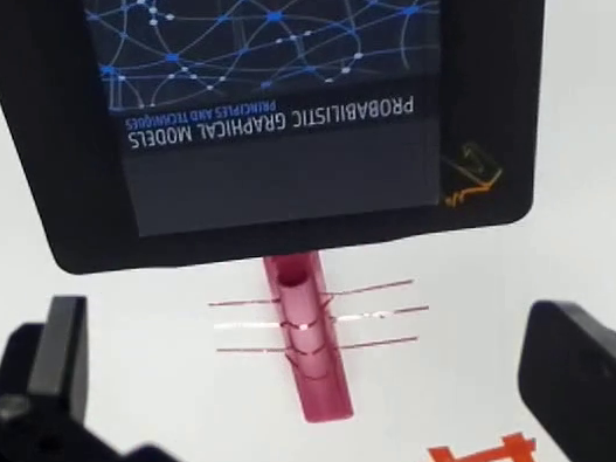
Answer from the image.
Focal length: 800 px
Q1. How far off is the book at pixel (275, 180) from whoever took this picture (centimeters)? Leave out the unit.
A1. 54.0

Q2. Estimate the camera's range to the spot at pixel (80, 82). [centimeters] Leave out the unit.
A2. 54.3

Q3. How far does the spot at pixel (216, 314) sit from the book at pixel (275, 180) (centimeters)? Leave out the unit.
A3. 17.9

Q4. distance camera the spot at pixel (482, 206)
[centimeters] Leave out the unit.
A4. 62.8

